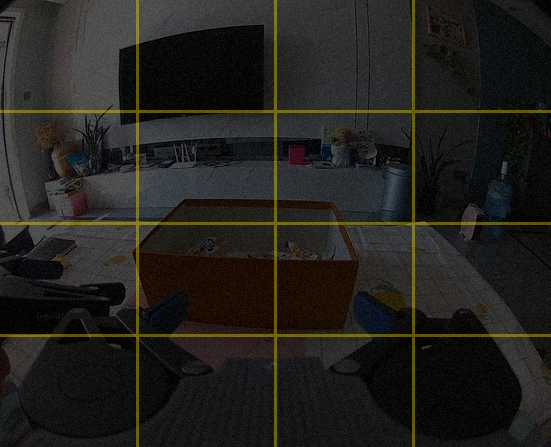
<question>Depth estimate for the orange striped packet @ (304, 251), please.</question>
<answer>0.43 m</answer>
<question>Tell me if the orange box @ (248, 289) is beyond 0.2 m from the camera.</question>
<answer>yes</answer>
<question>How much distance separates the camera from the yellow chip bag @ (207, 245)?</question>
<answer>0.44 m</answer>
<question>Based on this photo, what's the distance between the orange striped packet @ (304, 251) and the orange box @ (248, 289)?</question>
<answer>0.15 m</answer>
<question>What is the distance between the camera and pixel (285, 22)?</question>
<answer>1.44 m</answer>
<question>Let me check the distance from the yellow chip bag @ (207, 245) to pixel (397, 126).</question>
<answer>1.92 m</answer>
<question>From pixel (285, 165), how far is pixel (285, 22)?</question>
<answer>1.14 m</answer>
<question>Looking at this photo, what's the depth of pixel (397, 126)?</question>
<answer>1.75 m</answer>
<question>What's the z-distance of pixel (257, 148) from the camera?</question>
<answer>1.94 m</answer>
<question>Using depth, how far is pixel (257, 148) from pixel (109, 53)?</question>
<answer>1.65 m</answer>
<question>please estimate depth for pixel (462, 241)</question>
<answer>1.41 m</answer>
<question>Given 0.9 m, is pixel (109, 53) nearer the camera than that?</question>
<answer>no</answer>
